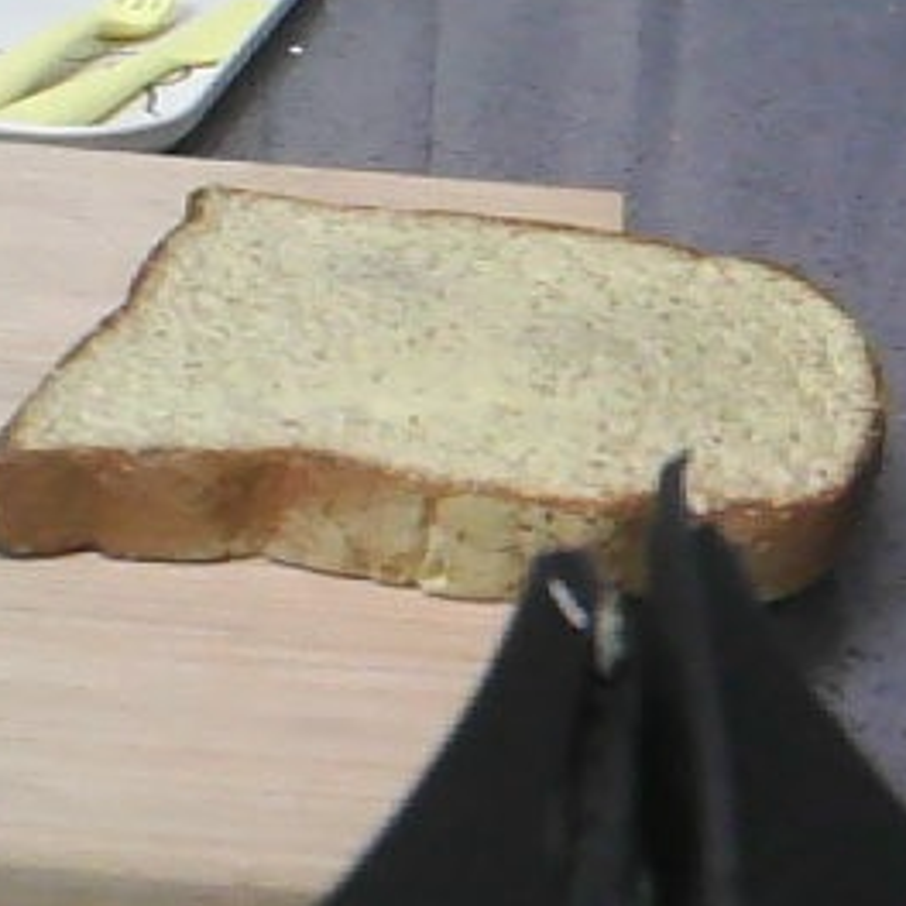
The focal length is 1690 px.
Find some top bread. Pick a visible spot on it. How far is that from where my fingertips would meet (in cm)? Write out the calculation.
Where the fingertips would meet: at (647, 674), depth ≈ 11.7 cm
Top bread: at (396, 396), depth ≈ 28.6 cm
Forward = object depth - fingertip depth = 28.6 - 11.7 = 16.9 cm
Right of the fingertips ≈ -3.8 cm
Down from the fingertips ≈ 0.0 cm
Total distance = sqrt(forward^2 + right^2 + down^2) = sqrt(16.9^2 + (-3.8)^2 + 0.0^2) = 17.3 cm
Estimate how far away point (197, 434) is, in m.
0.270
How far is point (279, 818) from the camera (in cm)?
21.8
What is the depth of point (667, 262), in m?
0.348
